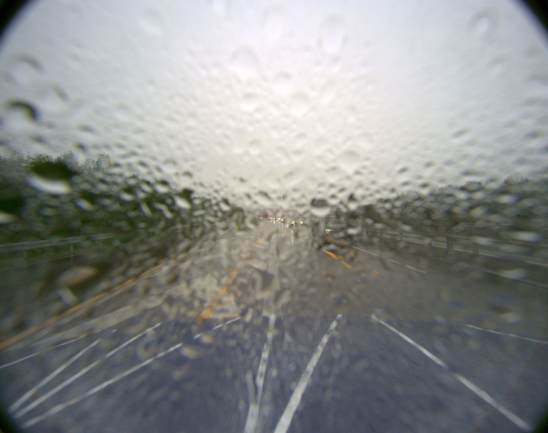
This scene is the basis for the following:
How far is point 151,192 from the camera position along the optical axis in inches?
995

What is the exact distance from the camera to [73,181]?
15.3 metres

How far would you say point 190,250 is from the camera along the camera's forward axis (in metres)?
10.5

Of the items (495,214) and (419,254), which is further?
(495,214)

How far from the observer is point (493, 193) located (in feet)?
114

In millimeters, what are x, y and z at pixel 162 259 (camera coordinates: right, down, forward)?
(-4778, 1744, 8136)

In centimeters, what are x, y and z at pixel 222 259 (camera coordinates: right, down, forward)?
(-213, 167, 778)

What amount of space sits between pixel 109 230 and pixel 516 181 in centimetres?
5622

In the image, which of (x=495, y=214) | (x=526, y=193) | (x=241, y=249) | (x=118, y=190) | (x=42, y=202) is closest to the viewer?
(x=241, y=249)

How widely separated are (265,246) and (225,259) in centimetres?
363

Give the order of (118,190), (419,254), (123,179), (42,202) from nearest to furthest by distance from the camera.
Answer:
1. (419,254)
2. (42,202)
3. (118,190)
4. (123,179)

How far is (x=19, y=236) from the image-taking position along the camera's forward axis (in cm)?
1085

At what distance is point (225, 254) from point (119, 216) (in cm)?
1621

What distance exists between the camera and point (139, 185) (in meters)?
24.1

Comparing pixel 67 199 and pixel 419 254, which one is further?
pixel 67 199

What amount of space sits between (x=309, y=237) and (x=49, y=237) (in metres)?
16.5

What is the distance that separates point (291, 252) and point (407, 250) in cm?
475

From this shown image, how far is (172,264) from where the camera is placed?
7.32 meters

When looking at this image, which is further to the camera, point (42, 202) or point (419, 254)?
point (42, 202)

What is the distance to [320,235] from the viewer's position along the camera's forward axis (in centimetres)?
1107

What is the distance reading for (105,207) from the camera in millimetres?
16518

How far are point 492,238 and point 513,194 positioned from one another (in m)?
32.0

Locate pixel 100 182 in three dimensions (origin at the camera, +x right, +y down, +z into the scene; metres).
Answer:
(-14.88, -3.09, 16.44)
